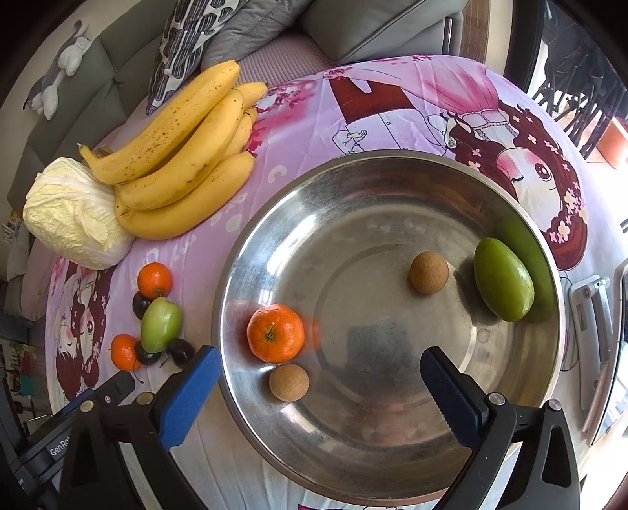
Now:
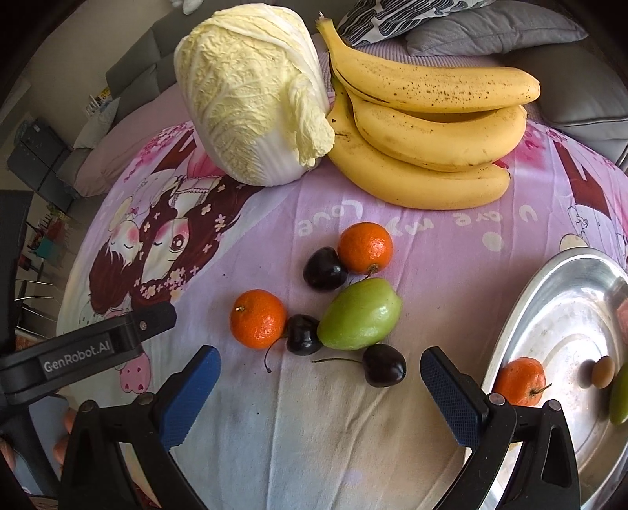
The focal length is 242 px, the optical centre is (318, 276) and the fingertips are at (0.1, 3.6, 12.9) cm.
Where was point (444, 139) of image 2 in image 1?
[163, 180]
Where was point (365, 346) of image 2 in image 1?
[164, 345]
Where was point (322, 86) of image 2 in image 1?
[100, 193]
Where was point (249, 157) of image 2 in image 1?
[88, 257]
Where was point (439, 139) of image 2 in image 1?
[160, 182]
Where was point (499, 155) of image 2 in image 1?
[209, 155]
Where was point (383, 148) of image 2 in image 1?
[141, 209]
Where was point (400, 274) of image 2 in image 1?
[181, 285]
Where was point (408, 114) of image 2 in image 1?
[143, 176]
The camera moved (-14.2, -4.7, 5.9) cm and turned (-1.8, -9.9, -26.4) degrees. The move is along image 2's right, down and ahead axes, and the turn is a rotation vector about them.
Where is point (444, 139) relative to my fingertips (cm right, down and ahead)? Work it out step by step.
Same point in image 1: (163, 180)
Lens distortion: too large to triangulate
Estimated depth ~ 12.9 cm
Right of the camera ~ 8.6 cm
Down from the camera ~ -9.3 cm
From the fingertips = (right, down, depth) - fingertips = (8.6, -9.3, 12.9) - (0.1, 3.6, 12.9) = (8.5, -12.9, 0.0) cm
Would closing now pinch that exact spot? no
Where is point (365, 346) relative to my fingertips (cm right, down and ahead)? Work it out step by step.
Same point in image 1: (164, 345)
Lens distortion: too large to triangulate
Estimated depth ~ 13.7 cm
Right of the camera ~ 2.8 cm
Down from the camera ~ 4.2 cm
From the fingertips = (right, down, depth) - fingertips = (2.8, 4.2, 13.7) - (0.1, 3.6, 12.9) = (2.7, 0.6, 0.8) cm
Would closing now pinch that exact spot? maybe
